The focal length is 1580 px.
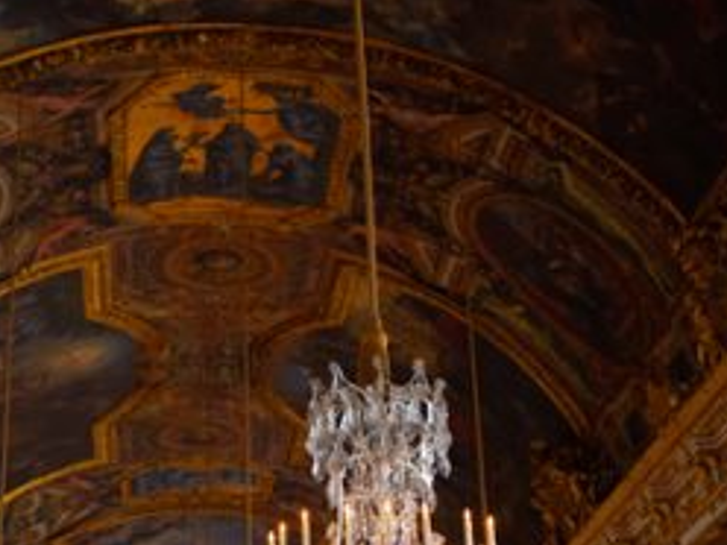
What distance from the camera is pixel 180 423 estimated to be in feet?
69.4

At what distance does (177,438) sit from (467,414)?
521 centimetres

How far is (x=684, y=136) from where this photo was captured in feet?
40.5

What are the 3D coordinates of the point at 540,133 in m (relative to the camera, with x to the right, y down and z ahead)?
(1.45, -1.14, 13.27)

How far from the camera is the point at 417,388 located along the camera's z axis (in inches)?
270

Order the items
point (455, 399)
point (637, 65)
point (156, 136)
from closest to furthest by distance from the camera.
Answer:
1. point (637, 65)
2. point (156, 136)
3. point (455, 399)

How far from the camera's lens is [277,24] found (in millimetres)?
13200

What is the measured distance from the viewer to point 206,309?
17942mm

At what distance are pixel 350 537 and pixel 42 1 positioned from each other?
7.00m

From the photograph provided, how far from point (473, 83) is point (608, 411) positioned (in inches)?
157

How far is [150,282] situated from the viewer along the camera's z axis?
17210 mm

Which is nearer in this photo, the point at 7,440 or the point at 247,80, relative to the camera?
the point at 247,80

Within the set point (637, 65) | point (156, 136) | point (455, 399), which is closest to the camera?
point (637, 65)

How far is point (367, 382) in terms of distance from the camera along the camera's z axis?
7636 millimetres

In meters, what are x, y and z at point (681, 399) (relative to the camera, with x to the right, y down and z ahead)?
(2.61, 1.05, 13.15)

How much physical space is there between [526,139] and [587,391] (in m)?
3.32

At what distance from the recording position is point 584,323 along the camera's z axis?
15131mm

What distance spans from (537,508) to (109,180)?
623 centimetres

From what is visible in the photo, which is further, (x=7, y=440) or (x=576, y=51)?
(x=7, y=440)

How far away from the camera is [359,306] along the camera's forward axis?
17.5 m

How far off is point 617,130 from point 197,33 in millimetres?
3488

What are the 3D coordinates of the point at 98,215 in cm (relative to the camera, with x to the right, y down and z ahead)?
(-263, -57, 1566)

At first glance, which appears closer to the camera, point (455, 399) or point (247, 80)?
point (247, 80)
